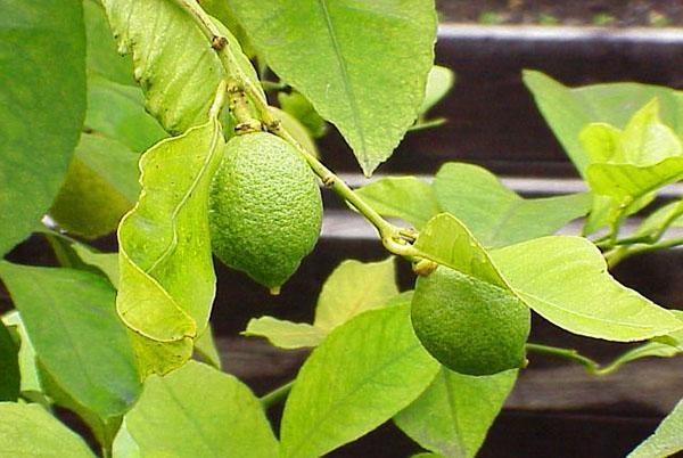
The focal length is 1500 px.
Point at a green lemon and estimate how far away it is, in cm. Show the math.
Position in the image: (264, 209)
Endpoints: (260, 132), (273, 293)
Size in pixels = √((273 − 260)² + (293 − 132)²) = 162 px
Actual size ≈ 6.1 cm
Depth = focal length × actual size ÷ size in pixels = 1500 × 6.1 ÷ 162 = 56.5 cm
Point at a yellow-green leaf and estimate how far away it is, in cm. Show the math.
Position in the image: (171, 247)
Endpoints: (153, 370), (191, 129)
Size in pixels = √((191 − 153)² + (370 − 129)²) = 244 px
Actual size ≈ 8.4 cm
Depth = focal length × actual size ÷ size in pixels = 1500 × 8.4 ÷ 244 = 51.6 cm
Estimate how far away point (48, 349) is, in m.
0.758
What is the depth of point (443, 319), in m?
0.587
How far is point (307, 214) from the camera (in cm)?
57.4
